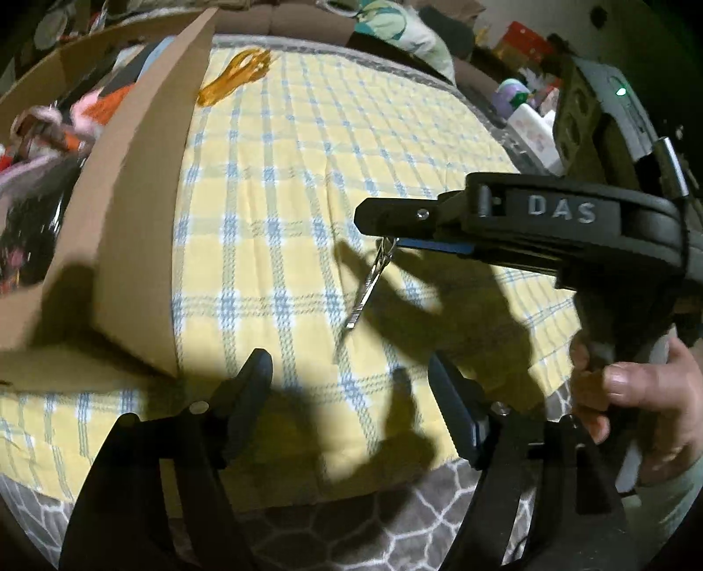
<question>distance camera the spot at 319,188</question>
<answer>0.184 m</answer>
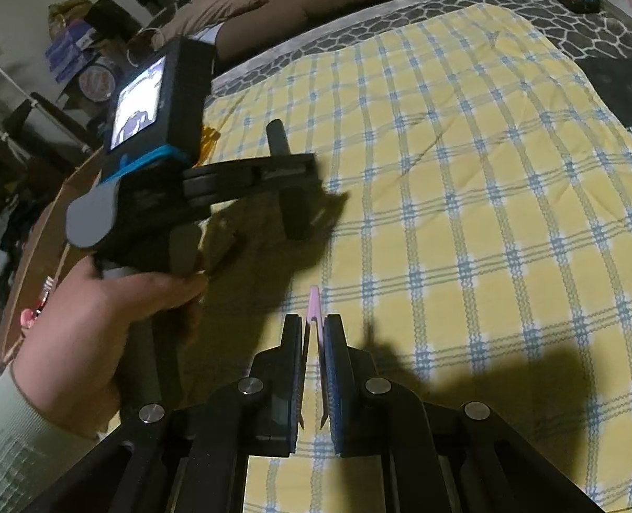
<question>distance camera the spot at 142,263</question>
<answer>0.135 m</answer>
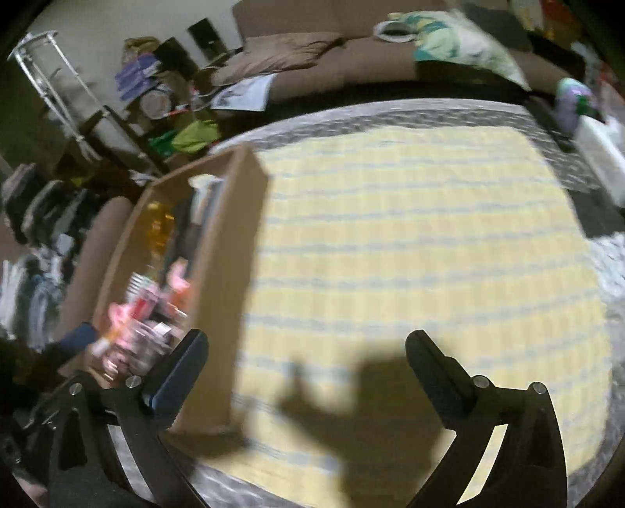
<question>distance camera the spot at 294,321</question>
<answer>0.247 m</answer>
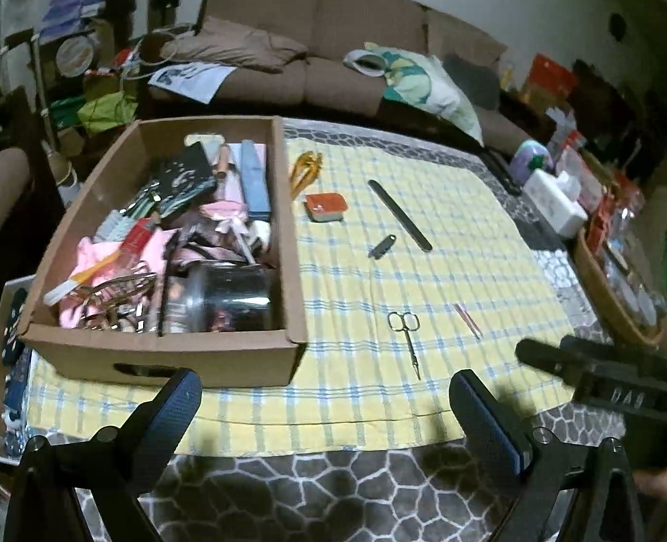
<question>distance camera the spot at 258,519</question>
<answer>0.169 m</answer>
